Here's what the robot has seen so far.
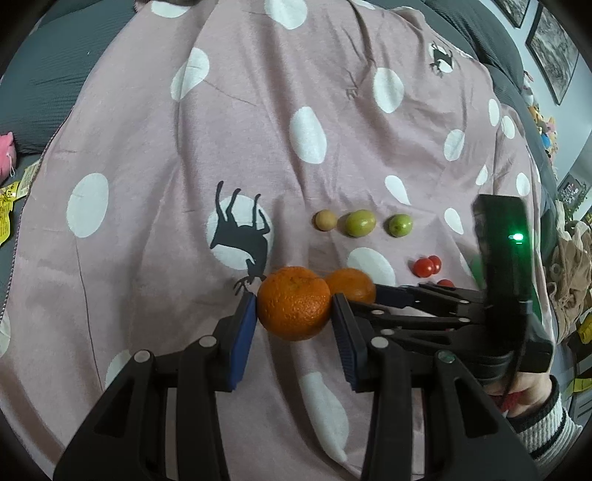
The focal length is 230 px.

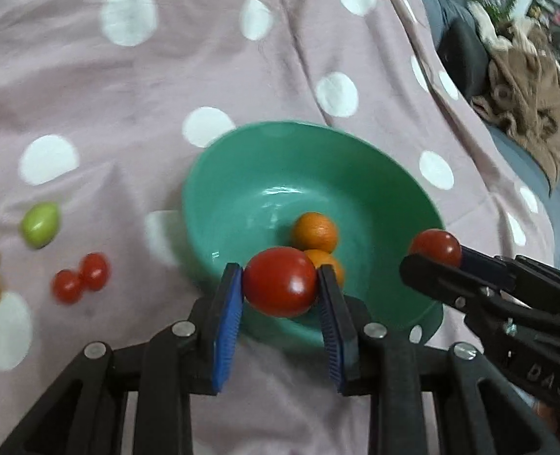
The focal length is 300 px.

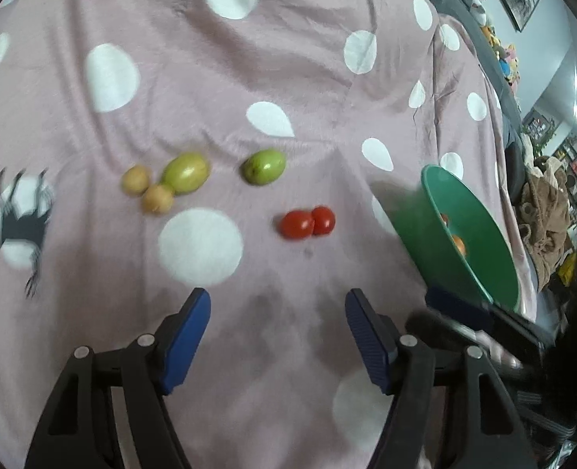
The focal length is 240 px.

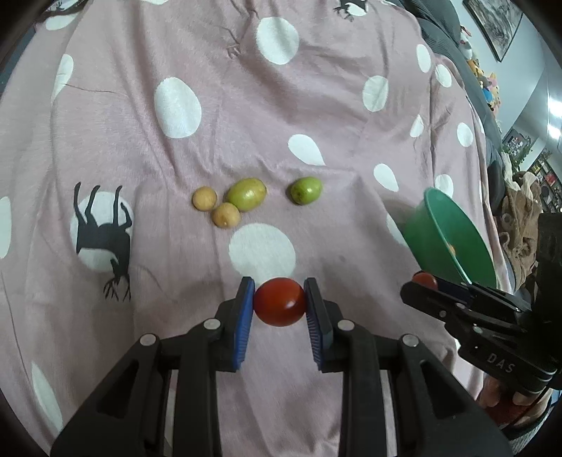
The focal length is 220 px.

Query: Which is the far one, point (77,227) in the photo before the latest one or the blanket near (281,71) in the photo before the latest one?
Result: the blanket near (281,71) in the photo before the latest one
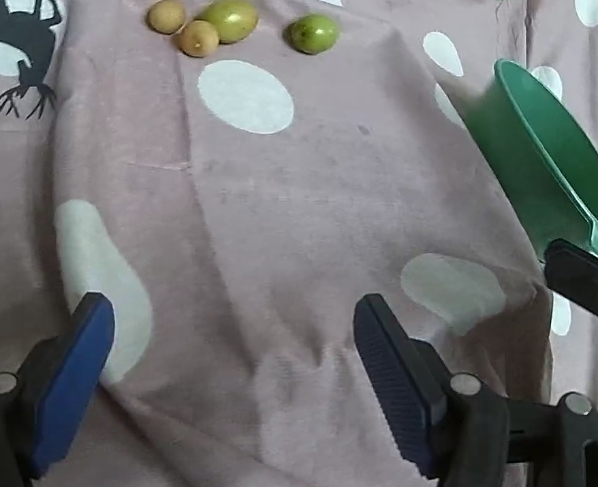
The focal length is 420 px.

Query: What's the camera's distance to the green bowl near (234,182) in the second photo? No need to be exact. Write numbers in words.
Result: twenty-seven centimetres
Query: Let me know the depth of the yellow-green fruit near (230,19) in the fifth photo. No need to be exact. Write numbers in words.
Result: twenty-six centimetres
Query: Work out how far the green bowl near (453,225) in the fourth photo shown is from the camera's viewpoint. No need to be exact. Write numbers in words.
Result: thirty-one centimetres
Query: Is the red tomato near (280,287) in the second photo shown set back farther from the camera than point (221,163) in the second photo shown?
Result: no
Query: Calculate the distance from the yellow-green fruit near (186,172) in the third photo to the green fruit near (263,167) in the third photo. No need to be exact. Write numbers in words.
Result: seven centimetres
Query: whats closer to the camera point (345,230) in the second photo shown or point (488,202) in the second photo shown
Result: point (345,230) in the second photo shown
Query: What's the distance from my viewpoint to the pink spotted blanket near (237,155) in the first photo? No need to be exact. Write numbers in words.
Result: twenty-one centimetres
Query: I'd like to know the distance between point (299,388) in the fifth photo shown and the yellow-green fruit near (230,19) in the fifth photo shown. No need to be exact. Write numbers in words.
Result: twenty-four centimetres
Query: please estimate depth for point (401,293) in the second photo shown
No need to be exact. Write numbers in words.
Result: twenty-three centimetres
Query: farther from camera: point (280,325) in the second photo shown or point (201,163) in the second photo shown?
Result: point (201,163) in the second photo shown
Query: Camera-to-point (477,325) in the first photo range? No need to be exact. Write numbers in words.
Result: ten centimetres
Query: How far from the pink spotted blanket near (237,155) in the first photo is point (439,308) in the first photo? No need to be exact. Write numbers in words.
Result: twenty-three centimetres
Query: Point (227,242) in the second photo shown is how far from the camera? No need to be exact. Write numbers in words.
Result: twenty-six centimetres
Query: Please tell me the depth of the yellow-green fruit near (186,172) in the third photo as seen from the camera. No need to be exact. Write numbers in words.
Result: nineteen centimetres
